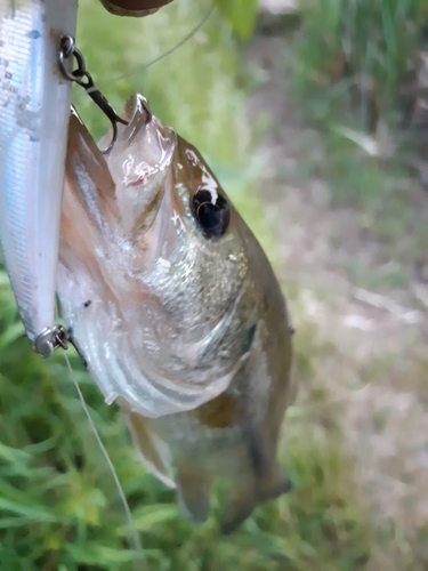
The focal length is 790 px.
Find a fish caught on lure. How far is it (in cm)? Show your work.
Position in the image: (175, 311)
Edges: (127, 105), (243, 516)
Size in the image = sqrt((243 - 127)**2 + (516 - 105)**2) = 427 px
True size ~ 13.5 cm
Distance = focal length * true size / size in the image = 790 * 13.5 / 427 = 25.0 cm
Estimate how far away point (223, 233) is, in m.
0.257
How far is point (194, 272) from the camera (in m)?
0.248
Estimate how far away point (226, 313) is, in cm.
26.4
